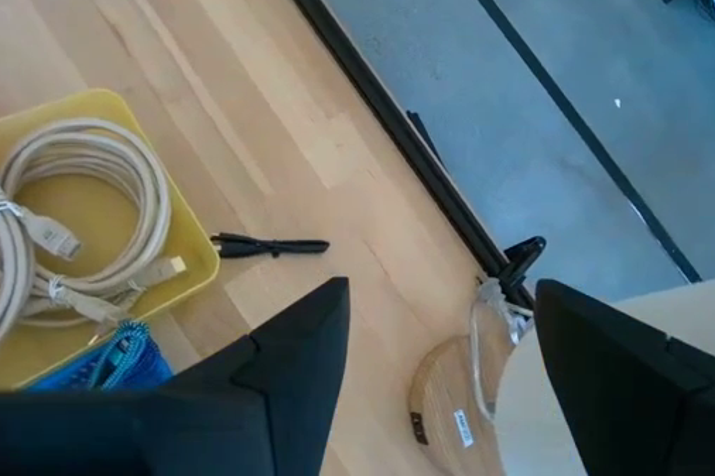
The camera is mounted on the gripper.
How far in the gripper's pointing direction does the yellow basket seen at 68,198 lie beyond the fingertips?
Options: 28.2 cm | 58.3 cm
28.2 cm
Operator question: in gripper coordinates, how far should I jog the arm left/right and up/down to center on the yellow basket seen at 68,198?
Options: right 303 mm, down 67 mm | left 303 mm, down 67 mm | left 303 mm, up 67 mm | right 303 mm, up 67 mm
left 303 mm, down 67 mm
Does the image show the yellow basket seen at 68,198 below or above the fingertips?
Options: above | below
above
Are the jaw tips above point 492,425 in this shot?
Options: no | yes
yes
